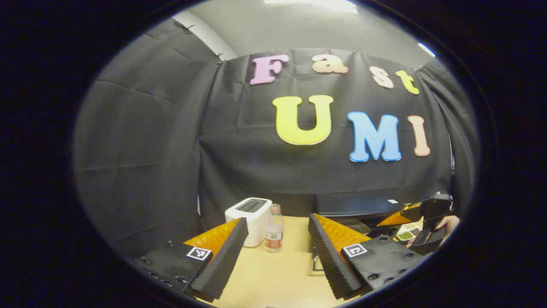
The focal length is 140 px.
**distance camera point (314, 119)
Answer in cm. Answer in a sentence.**
The camera is 72.8 centimetres from point (314, 119).

**Estimate the camera's range to point (235, 64). Answer in cm. Answer in a sentence.**
Its depth is about 95.0 centimetres.

**Point (383, 165) and point (299, 244): which of them is farther from the lens? Answer in a sentence.**
That would be point (383, 165).

**Tell me how far into the scene point (358, 138) sits, measured from the camera. Answer in cm. Answer in a sentence.**
That's 64.7 centimetres.

